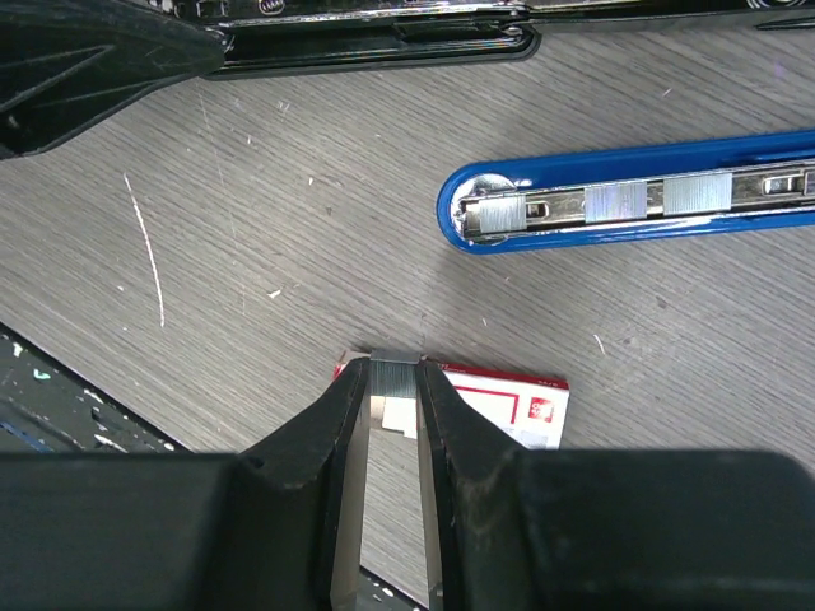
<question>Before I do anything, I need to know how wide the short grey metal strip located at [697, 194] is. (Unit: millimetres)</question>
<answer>12</answer>
